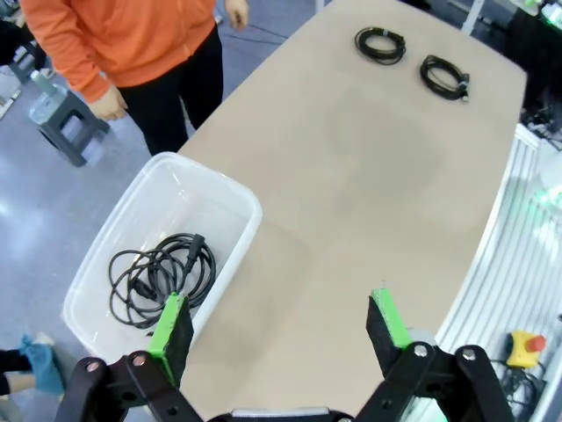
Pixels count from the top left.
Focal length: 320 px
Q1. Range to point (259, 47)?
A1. Estimated at 1.905 meters.

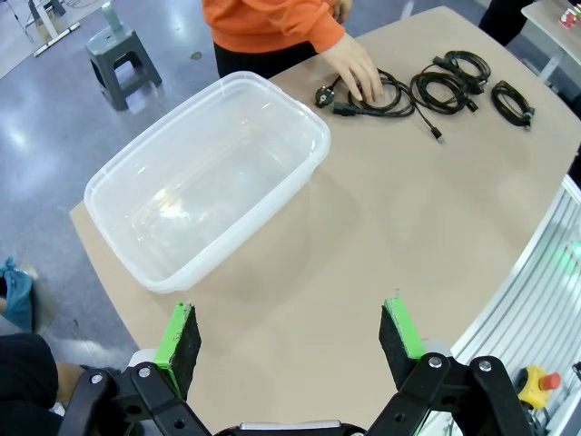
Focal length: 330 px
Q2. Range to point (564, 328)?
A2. Estimated at 0.597 meters.

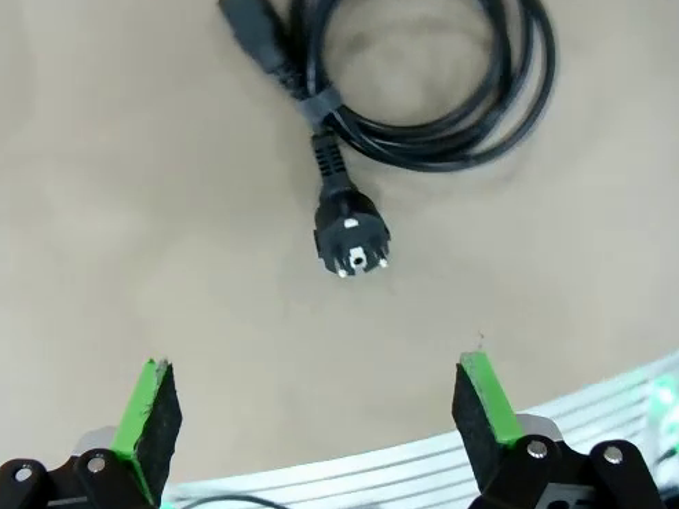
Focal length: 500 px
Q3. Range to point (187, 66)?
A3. Estimated at 0.232 meters.

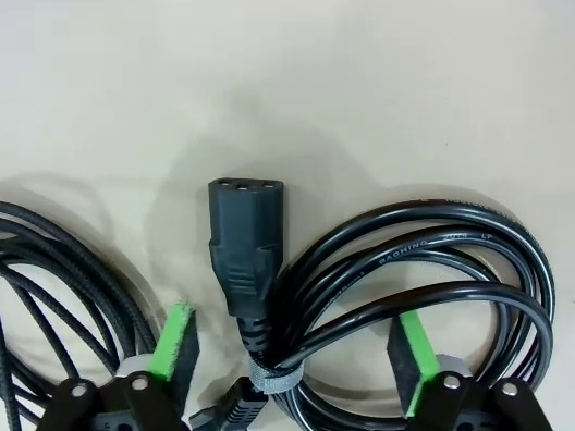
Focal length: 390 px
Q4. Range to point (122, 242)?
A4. Estimated at 0.139 meters.

